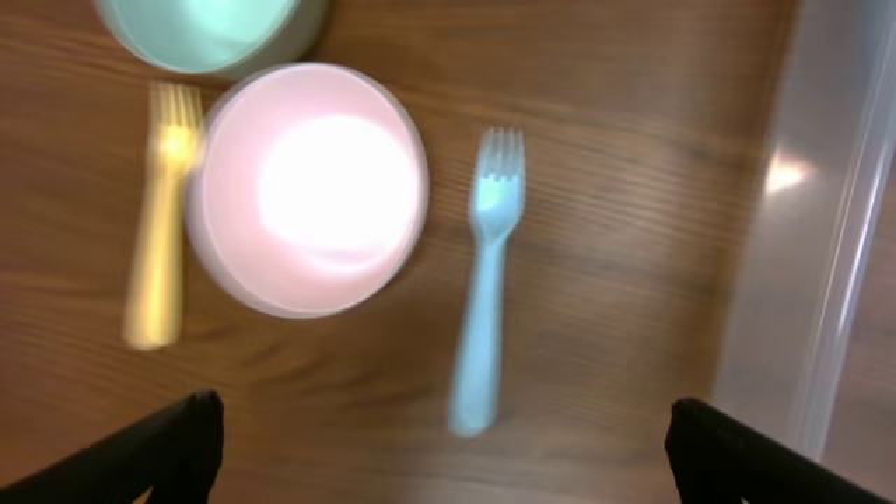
### Work out how much the end effector should move sideways and vertically to point at the teal cup.
[A] 14 centimeters right; 7 centimeters up
[B] 14 centimeters right; 7 centimeters down
[C] 14 centimeters left; 7 centimeters up
[D] 14 centimeters left; 7 centimeters down
[C] 14 centimeters left; 7 centimeters up

### Tool tip moves 30 centimeters along its heading. Still short of the blue fork at (499, 182) afterwards?
[A] Yes
[B] No
[B] No

### How much more must the gripper move forward for its fingers to be level with the pale yellow fork at (154, 308)?
[A] 4 centimeters
[B] 8 centimeters
[C] 17 centimeters
[D] 35 centimeters
[C] 17 centimeters

### From this vantage point, how far off is the teal cup?
[A] 58 centimeters
[B] 27 centimeters
[B] 27 centimeters

### How far is the blue fork at (499, 182) laterally from where the fingertips are?
[A] 3 centimeters right
[B] 3 centimeters left
[A] 3 centimeters right

### what sideways move puts the gripper in line with the pale yellow fork at (154, 308)?
[A] 18 centimeters right
[B] 18 centimeters left
[B] 18 centimeters left

